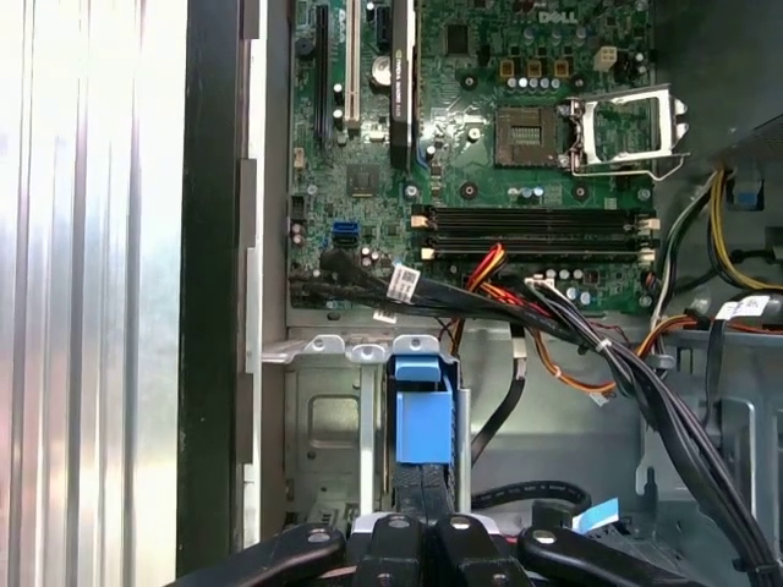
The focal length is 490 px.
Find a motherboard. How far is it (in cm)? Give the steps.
Location: (453, 135)
Edges: (291, 148), (632, 156)
Size in the image = sqrt((632 - 291)^2 + (156 - 148)^2) = 341 px
Actual size ≈ 22.2 cm
Distance from the camera = focal length * actual size / size in the image = 490 * 22.2 / 341 = 31.9 cm
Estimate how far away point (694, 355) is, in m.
0.278
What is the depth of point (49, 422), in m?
0.337
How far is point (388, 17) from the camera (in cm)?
32.0
